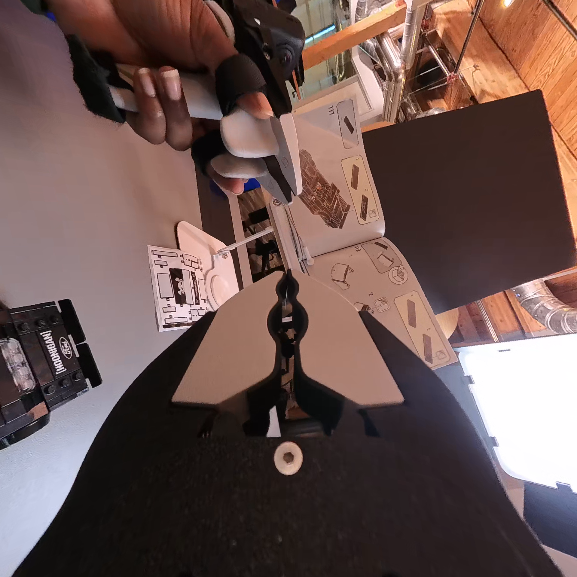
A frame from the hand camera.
What's the depth to the manual at (x=340, y=199)?
Answer:
The manual at (x=340, y=199) has a depth from the camera of 32.4 cm.
Distance of the spot at (x=551, y=42) from the lens?
Answer:
Relative to the camera, the spot at (x=551, y=42) sits at a depth of 236.8 cm.
which is deeper the spot at (x=237, y=218) or the spot at (x=575, y=378)
Answer:
Between the spot at (x=237, y=218) and the spot at (x=575, y=378), the one lying at greater depth is the spot at (x=237, y=218).
